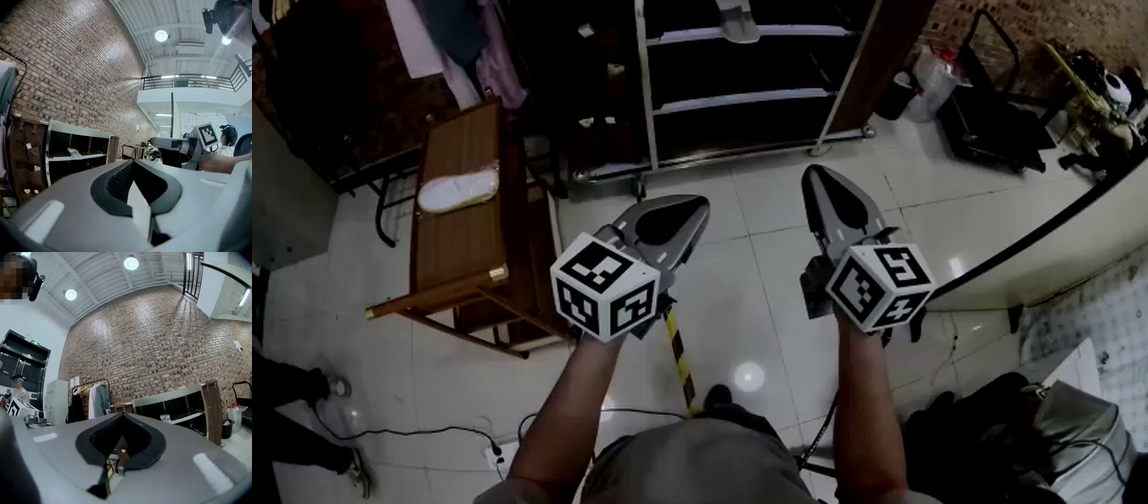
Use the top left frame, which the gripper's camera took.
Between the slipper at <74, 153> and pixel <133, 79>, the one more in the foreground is the slipper at <74, 153>.
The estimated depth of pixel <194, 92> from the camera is 6.0 feet.
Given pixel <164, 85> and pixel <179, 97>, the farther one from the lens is pixel <164, 85>.
